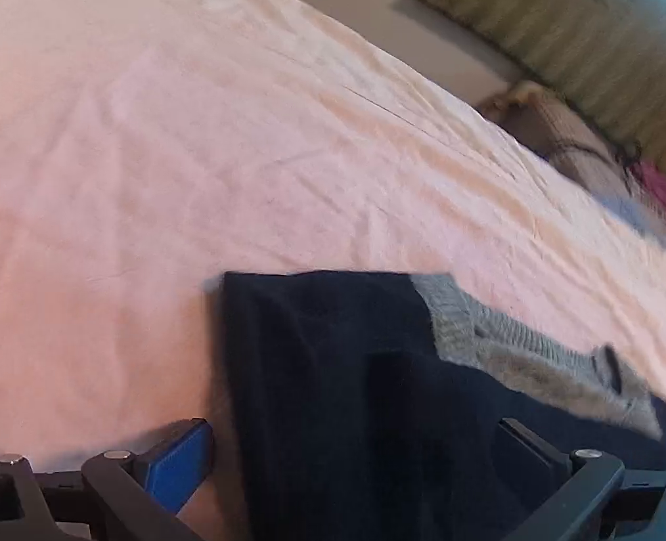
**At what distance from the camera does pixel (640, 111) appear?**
The camera is 114.4 centimeters from pixel (640, 111).

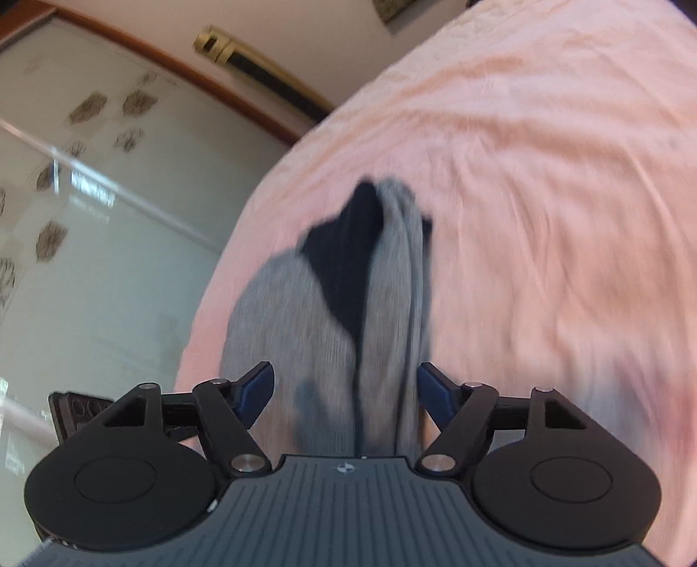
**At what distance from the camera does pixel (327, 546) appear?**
The camera is 3.6 centimeters from pixel (327, 546).

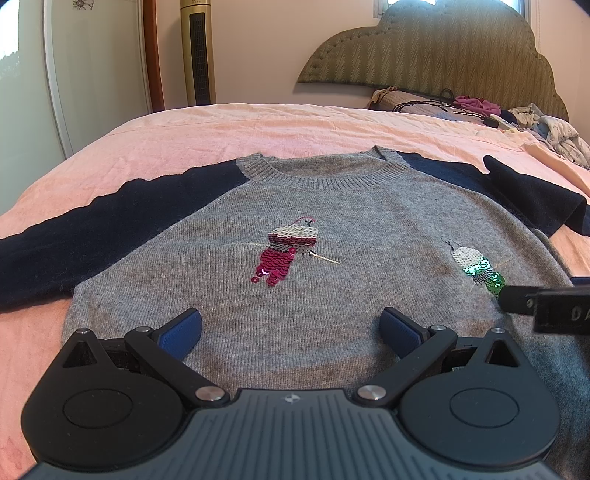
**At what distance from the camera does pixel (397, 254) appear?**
The camera is 18.3 centimeters from pixel (397, 254).

